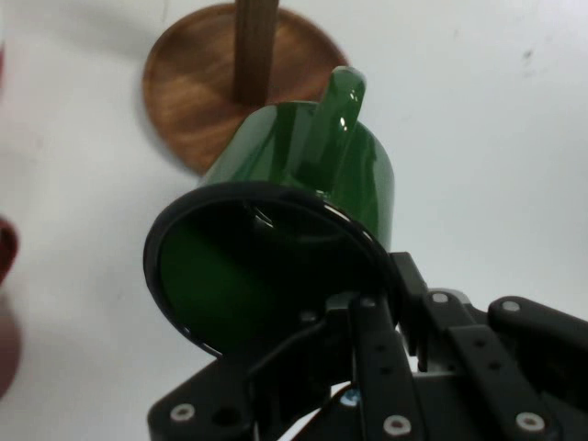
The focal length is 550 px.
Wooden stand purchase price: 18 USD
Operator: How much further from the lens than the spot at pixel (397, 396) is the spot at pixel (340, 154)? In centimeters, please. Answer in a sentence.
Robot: The spot at pixel (340, 154) is more remote from the camera than the spot at pixel (397, 396) by 8 centimetres.
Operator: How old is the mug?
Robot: Can't tell the mug's age from a photo.
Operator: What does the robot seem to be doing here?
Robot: It looks to be handling a mug near a wooden stand, maybe to hang it or take it off.
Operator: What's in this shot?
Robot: A black gripper is at the rim of a green mug with a dark rim, next to a round wooden base with an upright post on a white surface, with reddish objects partly visible at the left edge.
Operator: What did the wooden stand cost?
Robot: 18 USD
